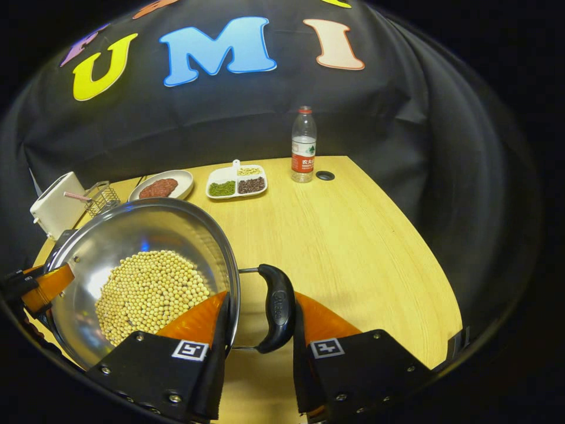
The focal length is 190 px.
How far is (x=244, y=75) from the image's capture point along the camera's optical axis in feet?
1.376

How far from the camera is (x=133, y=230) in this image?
0.197m

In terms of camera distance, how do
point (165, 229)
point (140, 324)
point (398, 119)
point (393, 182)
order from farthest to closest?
point (393, 182)
point (398, 119)
point (165, 229)
point (140, 324)

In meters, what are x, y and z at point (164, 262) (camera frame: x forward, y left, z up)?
(0.195, 0.145, -0.073)

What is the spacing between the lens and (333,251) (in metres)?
0.326

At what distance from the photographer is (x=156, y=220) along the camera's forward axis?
0.198m

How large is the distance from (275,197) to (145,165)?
51.5cm

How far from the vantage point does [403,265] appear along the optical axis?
29.2 centimetres

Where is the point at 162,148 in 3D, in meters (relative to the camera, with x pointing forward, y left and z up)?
(0.522, 0.404, 0.255)

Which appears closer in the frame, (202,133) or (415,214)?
(202,133)

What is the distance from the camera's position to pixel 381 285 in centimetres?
26.5

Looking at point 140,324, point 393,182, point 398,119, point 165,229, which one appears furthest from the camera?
point 393,182

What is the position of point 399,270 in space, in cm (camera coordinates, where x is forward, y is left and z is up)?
(28.4, -21.9, -11.7)

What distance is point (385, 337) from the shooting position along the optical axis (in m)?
0.063

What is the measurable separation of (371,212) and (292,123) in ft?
1.284

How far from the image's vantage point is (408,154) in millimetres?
604

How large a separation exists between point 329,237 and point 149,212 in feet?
1.008

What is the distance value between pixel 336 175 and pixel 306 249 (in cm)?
31.8

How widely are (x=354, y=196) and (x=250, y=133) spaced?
384 mm

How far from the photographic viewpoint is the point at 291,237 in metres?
0.355

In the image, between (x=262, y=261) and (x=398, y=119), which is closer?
(x=262, y=261)

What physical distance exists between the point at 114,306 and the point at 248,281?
0.205 metres

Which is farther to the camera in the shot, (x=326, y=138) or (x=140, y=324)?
(x=326, y=138)
